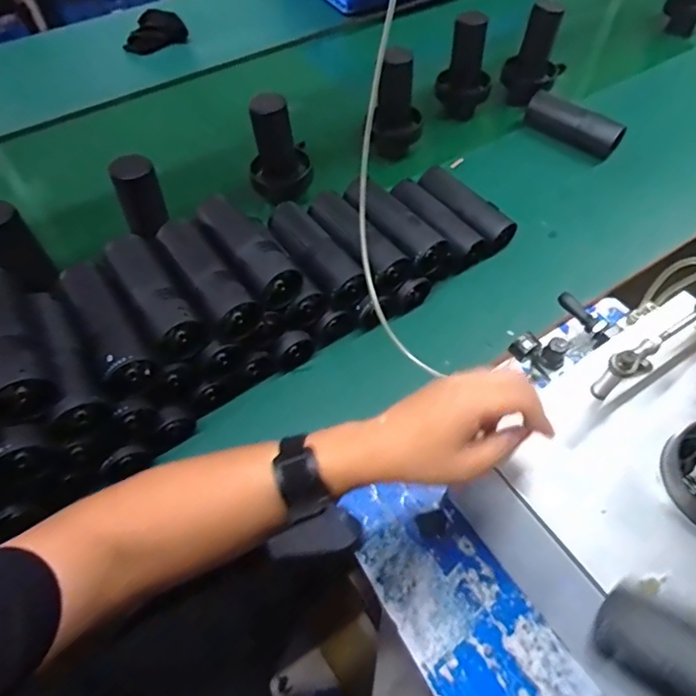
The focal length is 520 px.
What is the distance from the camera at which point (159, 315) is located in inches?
21.30

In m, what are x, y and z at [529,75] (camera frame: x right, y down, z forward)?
(0.341, -0.512, 0.982)

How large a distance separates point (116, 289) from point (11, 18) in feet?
7.38

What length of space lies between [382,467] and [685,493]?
263mm

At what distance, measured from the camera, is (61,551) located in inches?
14.66

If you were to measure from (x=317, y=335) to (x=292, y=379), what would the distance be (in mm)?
68

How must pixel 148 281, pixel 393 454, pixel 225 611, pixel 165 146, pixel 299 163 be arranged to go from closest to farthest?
1. pixel 393 454
2. pixel 148 281
3. pixel 225 611
4. pixel 299 163
5. pixel 165 146

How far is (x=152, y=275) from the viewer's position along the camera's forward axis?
1.861 feet

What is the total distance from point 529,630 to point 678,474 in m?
0.22

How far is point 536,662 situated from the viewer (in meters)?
0.51

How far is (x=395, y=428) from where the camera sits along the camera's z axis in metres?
0.40

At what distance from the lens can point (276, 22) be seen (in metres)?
1.20

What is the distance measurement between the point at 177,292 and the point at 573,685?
0.55 meters

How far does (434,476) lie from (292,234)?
0.41 m

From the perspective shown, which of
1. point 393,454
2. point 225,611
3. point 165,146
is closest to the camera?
point 393,454

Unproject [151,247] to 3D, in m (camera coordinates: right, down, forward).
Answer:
(-0.219, -0.112, 0.583)

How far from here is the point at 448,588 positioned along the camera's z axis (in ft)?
1.80

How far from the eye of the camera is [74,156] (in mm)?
1042

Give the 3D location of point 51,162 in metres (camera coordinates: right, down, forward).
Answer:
(-0.579, -0.363, 1.024)

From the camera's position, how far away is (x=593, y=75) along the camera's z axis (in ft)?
5.83

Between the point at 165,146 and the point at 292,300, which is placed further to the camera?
the point at 165,146

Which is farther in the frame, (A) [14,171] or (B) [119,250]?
(A) [14,171]

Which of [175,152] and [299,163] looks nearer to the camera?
[299,163]
